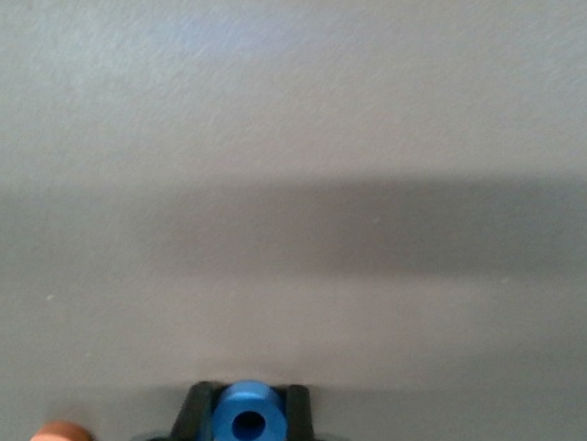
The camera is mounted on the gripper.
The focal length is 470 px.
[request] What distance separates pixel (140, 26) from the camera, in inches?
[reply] It's about 5.3 in away.
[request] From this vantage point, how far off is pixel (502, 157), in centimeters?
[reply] Close to 13.9 cm.
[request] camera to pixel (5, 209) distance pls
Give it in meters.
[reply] Estimated at 0.146 m.
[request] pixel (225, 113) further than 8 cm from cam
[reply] yes
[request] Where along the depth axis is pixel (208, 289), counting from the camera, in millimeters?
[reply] It's roughly 149 mm from the lens.
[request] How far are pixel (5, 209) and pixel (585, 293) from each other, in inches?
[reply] 7.2 in
